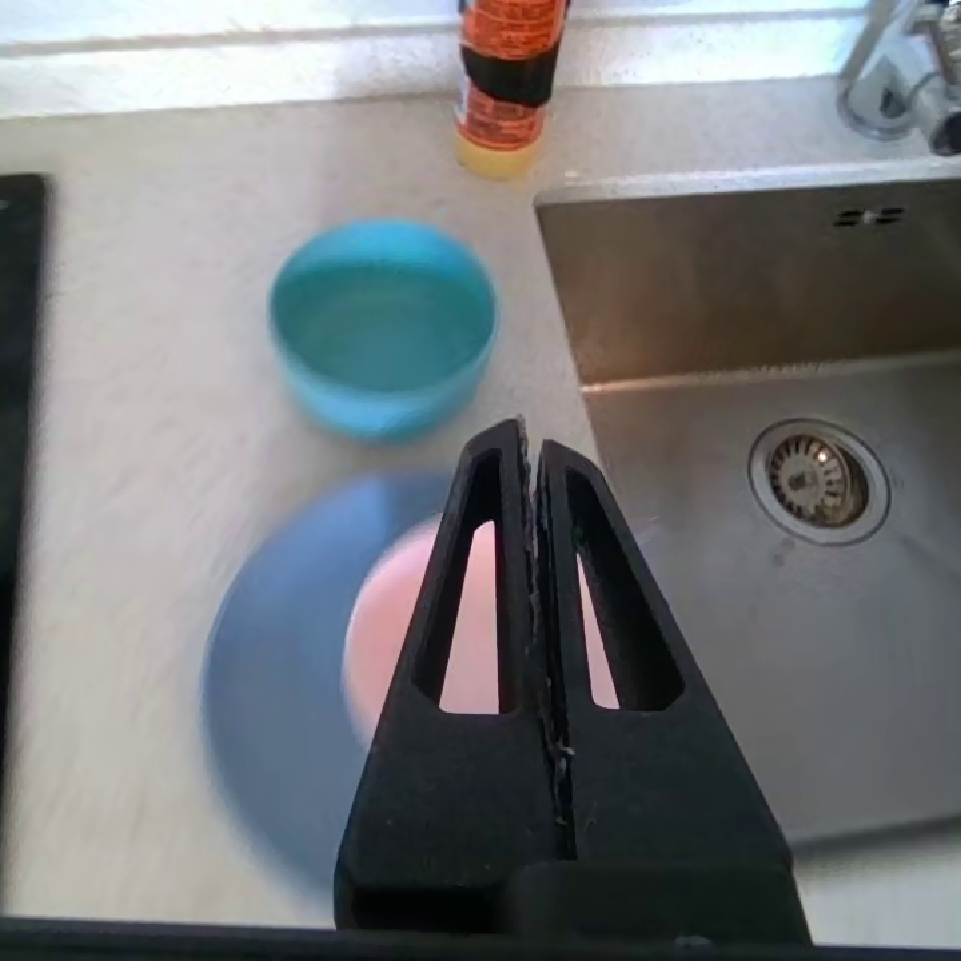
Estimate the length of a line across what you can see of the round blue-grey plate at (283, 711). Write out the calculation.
Real size ~ 15.5 cm
Edge pixels: (248, 834), (350, 486)
Size in the image = sqrt((350 - 248)**2 + (834 - 486)**2) = 363 px
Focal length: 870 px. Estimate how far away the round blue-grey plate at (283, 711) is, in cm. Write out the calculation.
Depth = focal length * real size / size in the image = 870 * 15.5 / 363 = 37.1 cm
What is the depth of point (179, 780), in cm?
36.7
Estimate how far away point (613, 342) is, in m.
0.688
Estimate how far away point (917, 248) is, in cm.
65.1
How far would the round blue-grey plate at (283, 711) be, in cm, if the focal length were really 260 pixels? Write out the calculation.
Depth = focal length * real size / size in the image = 260 * 15.5 / 363 = 11.1 cm
